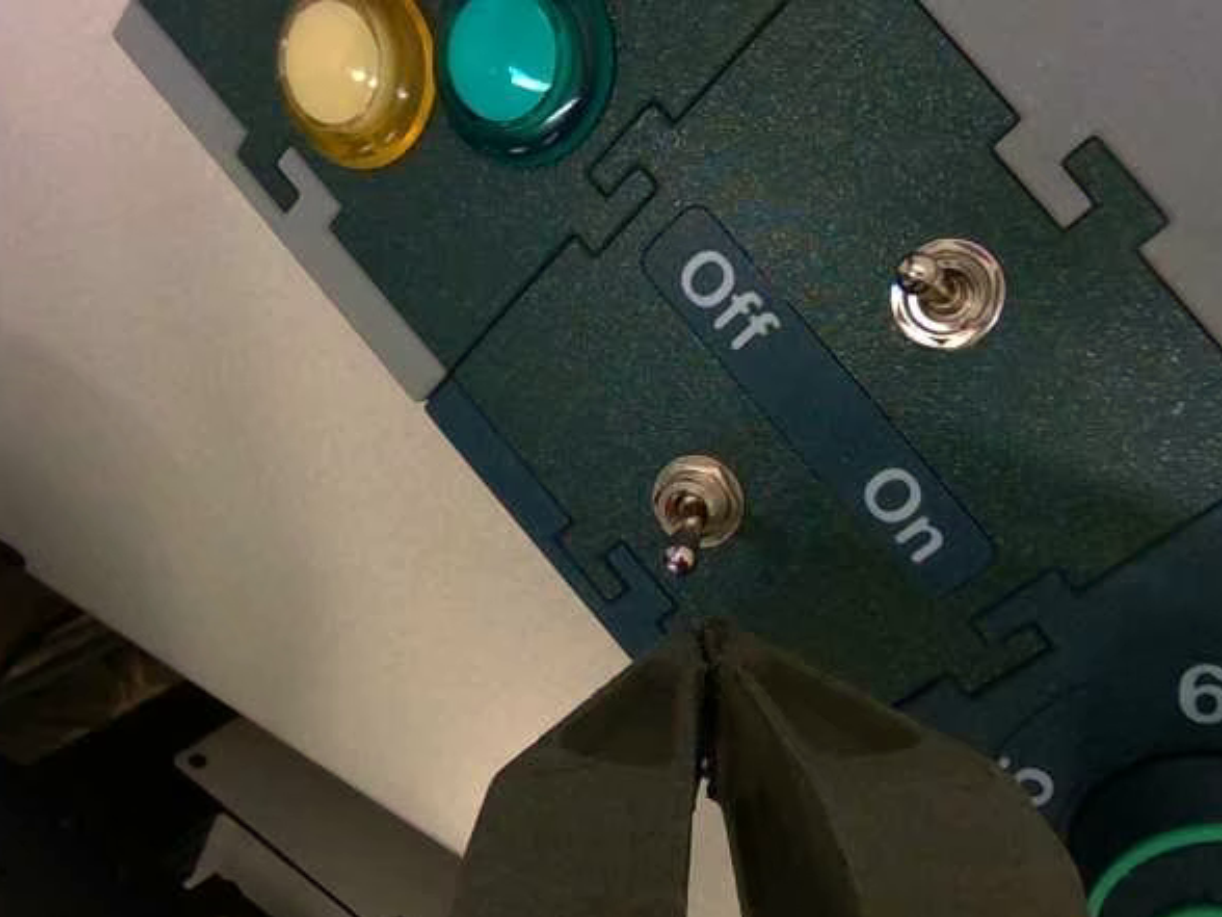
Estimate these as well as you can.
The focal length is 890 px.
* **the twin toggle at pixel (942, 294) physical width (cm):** 2
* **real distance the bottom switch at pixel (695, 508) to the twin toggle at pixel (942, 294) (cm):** 6
